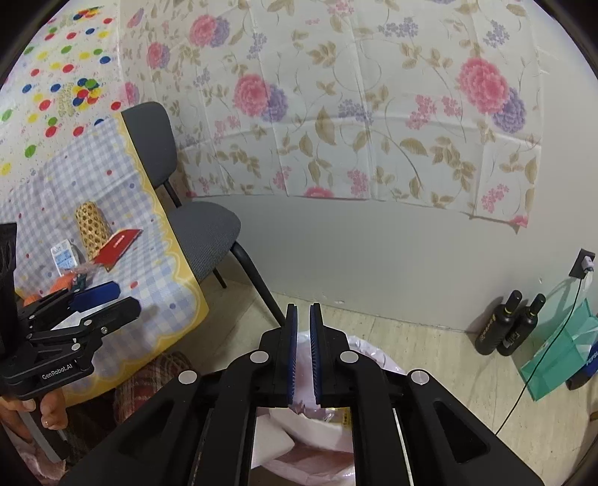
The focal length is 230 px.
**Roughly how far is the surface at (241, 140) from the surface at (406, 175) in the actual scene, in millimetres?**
About 416 mm

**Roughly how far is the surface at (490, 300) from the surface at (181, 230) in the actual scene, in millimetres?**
About 789 mm

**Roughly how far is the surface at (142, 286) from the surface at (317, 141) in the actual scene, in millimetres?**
About 441 mm

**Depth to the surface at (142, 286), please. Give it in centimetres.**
About 28.5 cm

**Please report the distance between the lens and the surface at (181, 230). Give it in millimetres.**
About 401 mm

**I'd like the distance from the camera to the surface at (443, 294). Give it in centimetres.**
About 54.8 cm

